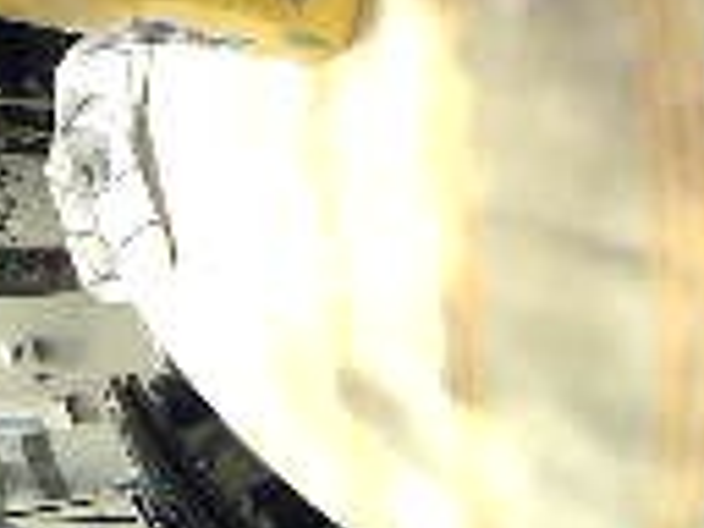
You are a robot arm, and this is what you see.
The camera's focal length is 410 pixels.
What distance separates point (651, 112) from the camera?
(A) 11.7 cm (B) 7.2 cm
B
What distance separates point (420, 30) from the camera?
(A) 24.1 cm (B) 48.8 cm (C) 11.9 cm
C
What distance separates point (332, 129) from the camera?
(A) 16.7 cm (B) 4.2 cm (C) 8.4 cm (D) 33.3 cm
A
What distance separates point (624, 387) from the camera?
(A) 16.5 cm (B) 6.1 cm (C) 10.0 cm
C
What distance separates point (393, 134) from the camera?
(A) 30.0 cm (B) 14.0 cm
B
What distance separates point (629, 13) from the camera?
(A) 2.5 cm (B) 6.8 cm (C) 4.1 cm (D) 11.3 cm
B
